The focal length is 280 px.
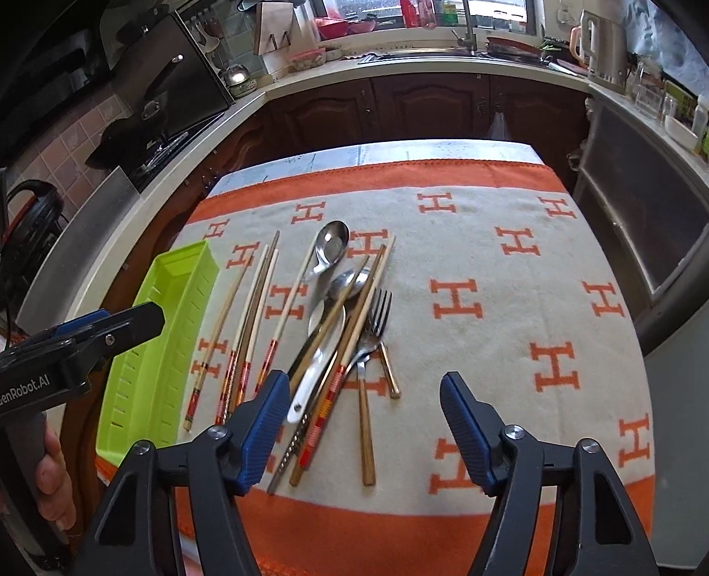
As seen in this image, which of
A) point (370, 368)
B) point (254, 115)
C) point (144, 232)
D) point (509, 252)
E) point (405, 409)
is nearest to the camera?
point (405, 409)

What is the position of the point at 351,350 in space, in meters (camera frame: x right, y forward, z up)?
(-0.003, 0.235, -0.053)

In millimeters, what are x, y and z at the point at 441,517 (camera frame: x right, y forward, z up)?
(64, 148, -168)

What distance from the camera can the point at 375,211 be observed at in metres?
0.358

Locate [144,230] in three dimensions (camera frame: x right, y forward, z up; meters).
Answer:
(-0.404, 0.421, 0.118)

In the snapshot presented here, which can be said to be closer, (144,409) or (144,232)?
(144,409)

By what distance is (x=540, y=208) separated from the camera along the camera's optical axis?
305mm

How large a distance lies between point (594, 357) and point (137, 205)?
28.39 inches

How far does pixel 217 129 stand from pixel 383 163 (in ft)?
1.524

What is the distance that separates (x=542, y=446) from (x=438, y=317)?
19.1cm

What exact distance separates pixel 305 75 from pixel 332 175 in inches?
26.78

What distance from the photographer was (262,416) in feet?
0.286

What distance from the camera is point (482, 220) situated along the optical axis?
1.020ft

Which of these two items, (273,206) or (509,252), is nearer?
(509,252)

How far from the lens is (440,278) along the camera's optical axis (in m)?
0.275

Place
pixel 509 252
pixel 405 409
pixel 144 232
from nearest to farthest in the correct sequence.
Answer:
1. pixel 405 409
2. pixel 509 252
3. pixel 144 232

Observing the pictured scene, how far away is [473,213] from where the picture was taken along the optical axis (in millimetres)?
321

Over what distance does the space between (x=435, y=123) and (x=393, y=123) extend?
0.139 m

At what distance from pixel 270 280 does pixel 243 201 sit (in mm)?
228

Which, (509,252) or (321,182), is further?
(321,182)

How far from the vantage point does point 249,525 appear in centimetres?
16.5

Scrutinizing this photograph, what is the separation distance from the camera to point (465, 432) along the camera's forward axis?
0.272 ft

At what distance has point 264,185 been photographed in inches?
18.79
